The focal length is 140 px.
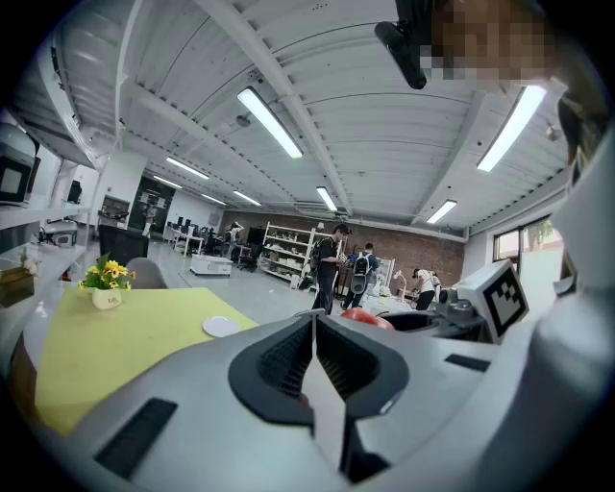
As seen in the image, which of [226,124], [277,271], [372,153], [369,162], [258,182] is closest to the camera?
[226,124]

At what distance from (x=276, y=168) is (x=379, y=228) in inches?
142.36

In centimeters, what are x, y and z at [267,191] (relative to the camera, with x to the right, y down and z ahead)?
(-141.9, -181.4, 467.7)

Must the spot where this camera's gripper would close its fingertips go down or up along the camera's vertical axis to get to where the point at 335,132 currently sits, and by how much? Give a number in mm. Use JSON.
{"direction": "up", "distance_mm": 1731}

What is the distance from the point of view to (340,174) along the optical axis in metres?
2.93

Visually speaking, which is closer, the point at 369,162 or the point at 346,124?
the point at 346,124

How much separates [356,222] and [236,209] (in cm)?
469.4

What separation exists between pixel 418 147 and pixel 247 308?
3.73m

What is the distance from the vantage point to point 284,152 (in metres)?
2.58

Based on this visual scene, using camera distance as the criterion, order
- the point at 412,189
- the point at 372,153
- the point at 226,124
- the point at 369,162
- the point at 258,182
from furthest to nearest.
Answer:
the point at 258,182, the point at 412,189, the point at 369,162, the point at 372,153, the point at 226,124

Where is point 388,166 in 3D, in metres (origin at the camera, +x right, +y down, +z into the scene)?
(1.426, -1.410, 2.242)

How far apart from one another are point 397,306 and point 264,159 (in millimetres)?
3696

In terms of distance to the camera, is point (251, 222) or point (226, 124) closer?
point (226, 124)

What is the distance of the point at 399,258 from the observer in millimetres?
4167

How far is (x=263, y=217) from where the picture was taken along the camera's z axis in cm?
544.6

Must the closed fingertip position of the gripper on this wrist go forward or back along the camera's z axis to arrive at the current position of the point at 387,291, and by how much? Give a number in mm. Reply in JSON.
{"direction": "forward", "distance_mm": 1409}

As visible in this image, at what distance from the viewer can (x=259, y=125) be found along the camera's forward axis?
1.92 metres

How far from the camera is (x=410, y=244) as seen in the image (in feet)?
13.45

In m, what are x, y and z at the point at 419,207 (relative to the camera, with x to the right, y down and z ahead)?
(2.864, -0.987, 3.195)

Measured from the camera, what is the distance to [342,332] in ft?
0.25

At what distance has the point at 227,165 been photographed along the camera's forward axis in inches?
132.77

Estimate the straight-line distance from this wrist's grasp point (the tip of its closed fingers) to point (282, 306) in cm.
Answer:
303.1

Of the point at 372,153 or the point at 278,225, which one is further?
the point at 278,225

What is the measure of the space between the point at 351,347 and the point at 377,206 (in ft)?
14.87

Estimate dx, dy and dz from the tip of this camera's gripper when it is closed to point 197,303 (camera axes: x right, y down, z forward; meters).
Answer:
(-0.604, 0.258, 0.522)

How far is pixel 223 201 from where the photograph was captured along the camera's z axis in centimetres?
500.6

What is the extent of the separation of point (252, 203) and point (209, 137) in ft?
10.40
